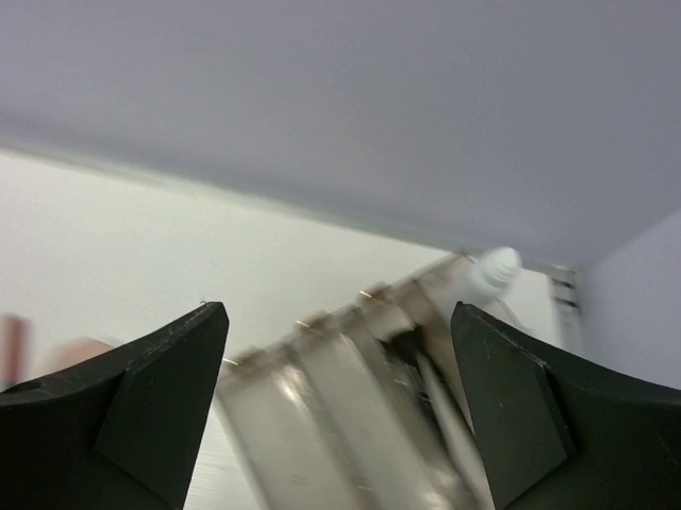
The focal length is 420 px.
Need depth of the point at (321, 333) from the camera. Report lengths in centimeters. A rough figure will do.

Roughly 45 centimeters.

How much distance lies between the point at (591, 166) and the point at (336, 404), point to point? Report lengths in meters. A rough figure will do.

Roughly 0.37 meters.

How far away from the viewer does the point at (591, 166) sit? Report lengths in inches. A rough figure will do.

Roughly 17 inches.

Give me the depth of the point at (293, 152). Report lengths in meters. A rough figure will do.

Roughly 0.49 meters.

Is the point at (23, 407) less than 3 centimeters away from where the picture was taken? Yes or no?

No.

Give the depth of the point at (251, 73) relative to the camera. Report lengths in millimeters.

Roughly 399 millimeters.

